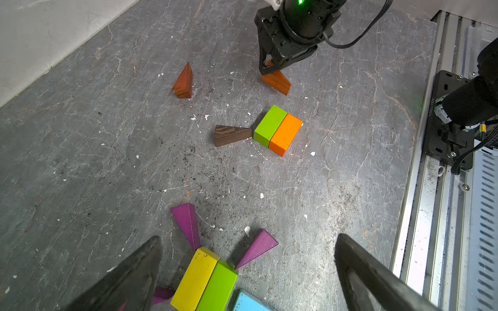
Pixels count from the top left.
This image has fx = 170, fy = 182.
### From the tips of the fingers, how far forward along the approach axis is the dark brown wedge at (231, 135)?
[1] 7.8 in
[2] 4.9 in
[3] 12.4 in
1

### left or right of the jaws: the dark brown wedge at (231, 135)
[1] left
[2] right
1

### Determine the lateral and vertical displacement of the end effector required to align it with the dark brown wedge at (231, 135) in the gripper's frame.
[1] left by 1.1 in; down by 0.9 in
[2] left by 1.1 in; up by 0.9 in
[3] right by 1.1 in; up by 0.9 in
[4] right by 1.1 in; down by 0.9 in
1

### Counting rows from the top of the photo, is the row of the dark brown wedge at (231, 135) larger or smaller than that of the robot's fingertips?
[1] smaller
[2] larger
1

